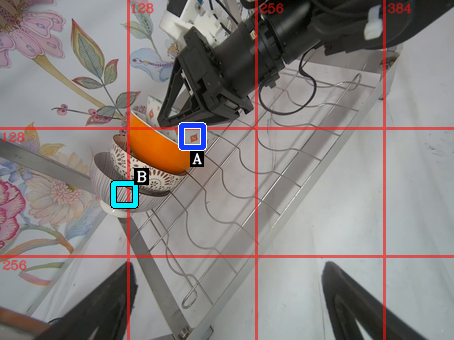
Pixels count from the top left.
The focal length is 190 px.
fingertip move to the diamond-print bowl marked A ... 5 cm to the left, 0 cm up and 19 cm forward
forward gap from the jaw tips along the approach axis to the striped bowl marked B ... 14 cm
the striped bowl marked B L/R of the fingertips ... left
